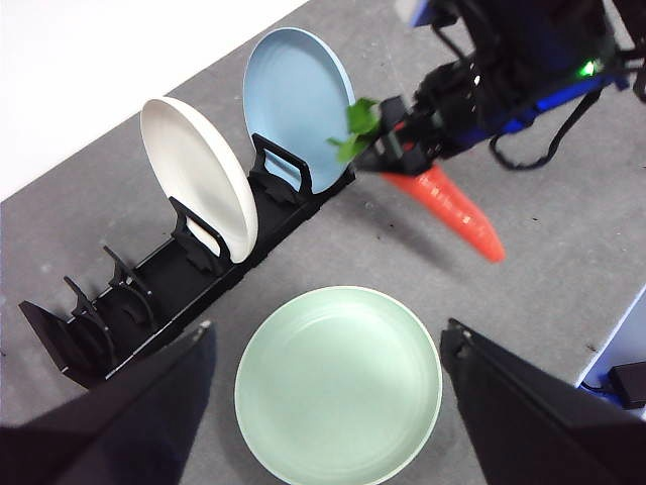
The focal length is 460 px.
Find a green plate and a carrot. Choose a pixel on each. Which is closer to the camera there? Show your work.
Green plate: pixel (339, 376), depth ≈ 46.8 cm
Carrot: pixel (431, 187), depth ≈ 40.2 cm
Comparison: 40.2 < 46.8
Answer: carrot
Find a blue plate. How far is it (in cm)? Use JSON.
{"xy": [299, 95], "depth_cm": 58.7}
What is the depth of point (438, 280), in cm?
51.9
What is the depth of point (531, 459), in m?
0.088
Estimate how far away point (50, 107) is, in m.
0.728
